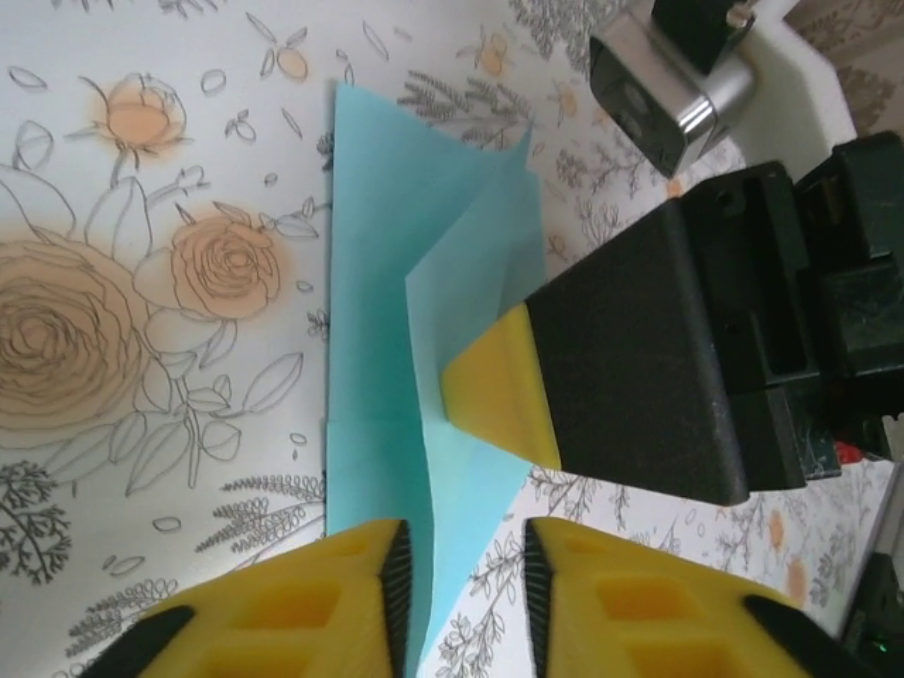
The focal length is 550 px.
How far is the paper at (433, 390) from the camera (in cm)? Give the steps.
Actual size ~ 16.2 cm
Opposite edges: (426, 646), (441, 135)
Size in the image = sqrt((441 - 426)**2 + (646 - 135)**2) = 511 px
Depth = focal length * actual size / size in the image = 550 * 16.2 / 511 = 17.4 cm
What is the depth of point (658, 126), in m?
0.147
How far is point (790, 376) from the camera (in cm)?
10.6
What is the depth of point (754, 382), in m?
0.107
